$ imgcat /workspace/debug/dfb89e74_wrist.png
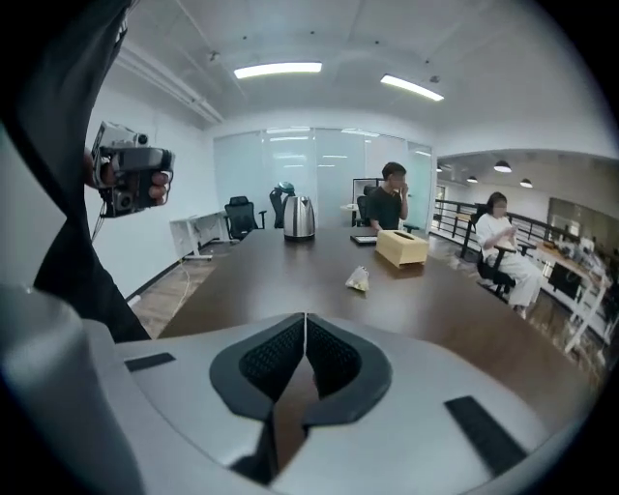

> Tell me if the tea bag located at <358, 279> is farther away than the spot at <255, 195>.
Nope.
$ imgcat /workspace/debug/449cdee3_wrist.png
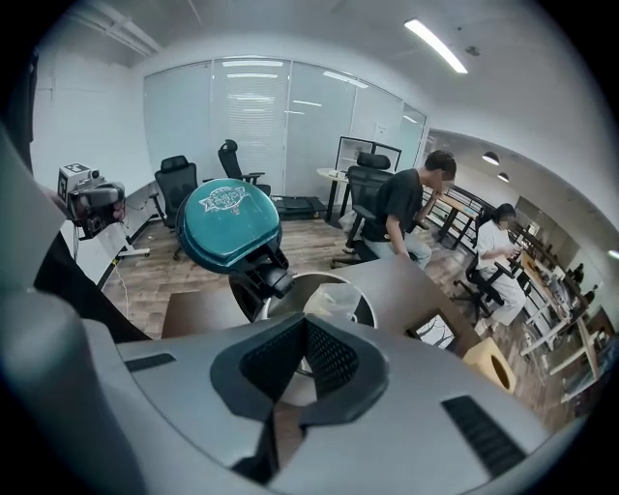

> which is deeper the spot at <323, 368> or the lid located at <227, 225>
The lid located at <227, 225>.
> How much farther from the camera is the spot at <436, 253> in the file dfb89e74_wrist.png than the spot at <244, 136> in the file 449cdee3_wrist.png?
0.44 metres.
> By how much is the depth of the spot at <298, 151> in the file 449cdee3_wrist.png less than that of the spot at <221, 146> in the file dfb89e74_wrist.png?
0.43 metres.
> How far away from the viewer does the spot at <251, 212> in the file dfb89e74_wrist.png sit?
Approximately 2.56 metres.
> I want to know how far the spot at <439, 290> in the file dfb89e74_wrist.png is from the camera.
Approximately 0.30 metres.
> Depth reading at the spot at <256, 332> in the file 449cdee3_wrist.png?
Approximately 0.08 metres.
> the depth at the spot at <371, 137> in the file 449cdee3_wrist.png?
Approximately 2.26 metres.
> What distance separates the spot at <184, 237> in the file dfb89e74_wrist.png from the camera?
Approximately 2.20 metres.
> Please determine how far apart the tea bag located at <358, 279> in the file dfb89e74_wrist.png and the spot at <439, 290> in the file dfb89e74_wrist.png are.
Approximately 0.23 metres.
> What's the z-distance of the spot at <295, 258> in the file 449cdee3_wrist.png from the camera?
Approximately 1.59 metres.
